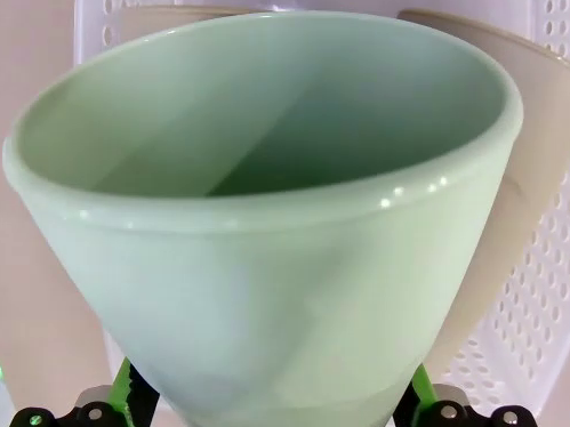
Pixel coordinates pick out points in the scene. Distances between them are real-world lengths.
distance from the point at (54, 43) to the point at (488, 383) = 12.3 in
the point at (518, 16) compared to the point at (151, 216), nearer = the point at (151, 216)
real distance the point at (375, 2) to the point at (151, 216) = 7.3 in
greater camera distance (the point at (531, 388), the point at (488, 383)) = the point at (488, 383)
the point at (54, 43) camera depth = 8.0 in
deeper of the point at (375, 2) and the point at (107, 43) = the point at (375, 2)
